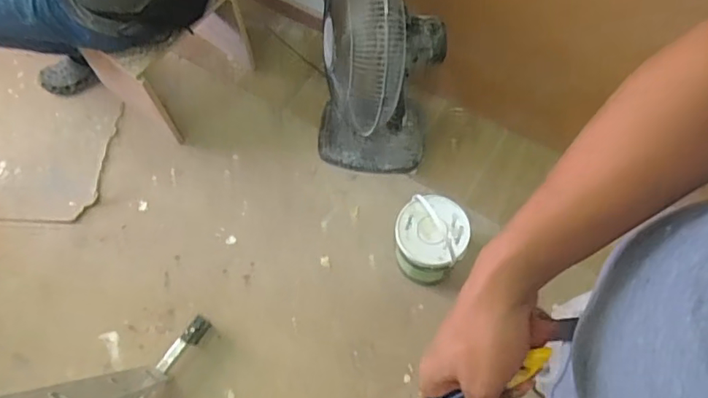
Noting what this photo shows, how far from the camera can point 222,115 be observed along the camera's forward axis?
5.406 feet

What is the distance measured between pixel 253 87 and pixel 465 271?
862 millimetres

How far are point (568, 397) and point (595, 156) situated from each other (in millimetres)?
301

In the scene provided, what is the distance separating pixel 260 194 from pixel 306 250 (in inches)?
8.79

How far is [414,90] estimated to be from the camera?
1.70m

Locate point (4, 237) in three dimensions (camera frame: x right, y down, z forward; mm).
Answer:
(-996, 111, 1534)

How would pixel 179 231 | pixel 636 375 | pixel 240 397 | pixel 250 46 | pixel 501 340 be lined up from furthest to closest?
pixel 250 46 → pixel 179 231 → pixel 240 397 → pixel 501 340 → pixel 636 375

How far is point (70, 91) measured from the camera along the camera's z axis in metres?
1.73

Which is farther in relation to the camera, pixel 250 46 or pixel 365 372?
pixel 250 46

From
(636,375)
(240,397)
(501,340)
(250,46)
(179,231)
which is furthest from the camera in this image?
(250,46)

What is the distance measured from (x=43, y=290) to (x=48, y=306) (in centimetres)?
4.9

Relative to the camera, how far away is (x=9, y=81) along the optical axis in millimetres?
1781

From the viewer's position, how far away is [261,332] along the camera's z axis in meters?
1.40

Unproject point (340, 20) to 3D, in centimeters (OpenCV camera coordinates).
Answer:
(-3.0, -39.4, 118.4)

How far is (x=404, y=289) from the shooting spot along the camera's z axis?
1.43 meters

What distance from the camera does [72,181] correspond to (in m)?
1.60

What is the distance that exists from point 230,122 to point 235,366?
0.72 m

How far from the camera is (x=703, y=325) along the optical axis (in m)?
0.29

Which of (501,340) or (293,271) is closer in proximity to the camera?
(501,340)

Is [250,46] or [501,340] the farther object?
[250,46]

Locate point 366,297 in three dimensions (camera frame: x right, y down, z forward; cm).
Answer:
(3.4, 26.3, 142.9)

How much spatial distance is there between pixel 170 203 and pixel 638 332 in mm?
1423

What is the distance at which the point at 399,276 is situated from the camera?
1.45 meters
